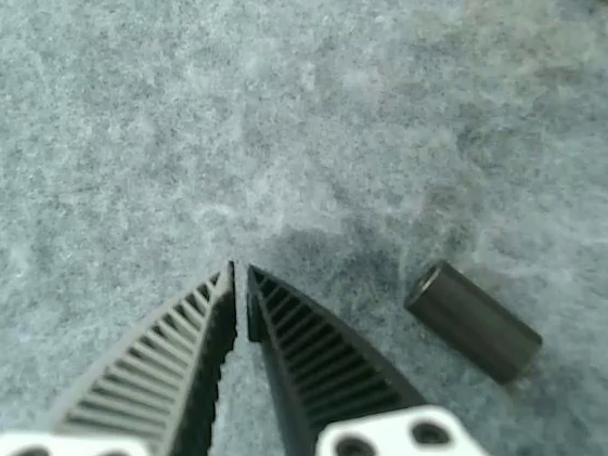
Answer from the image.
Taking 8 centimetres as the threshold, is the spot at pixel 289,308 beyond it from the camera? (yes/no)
yes
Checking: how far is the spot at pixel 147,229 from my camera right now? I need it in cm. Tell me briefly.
The estimated depth of the spot at pixel 147,229 from the camera is 14.6 centimetres.
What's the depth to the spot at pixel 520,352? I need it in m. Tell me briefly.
The distance between the lens and the spot at pixel 520,352 is 0.125 metres.
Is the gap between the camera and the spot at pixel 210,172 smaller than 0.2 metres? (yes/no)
yes
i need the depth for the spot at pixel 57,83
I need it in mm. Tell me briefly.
From the lens, the spot at pixel 57,83 is about 155 millimetres away.
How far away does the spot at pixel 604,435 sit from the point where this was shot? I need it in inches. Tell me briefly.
From the lens, the spot at pixel 604,435 is about 5.2 inches away.
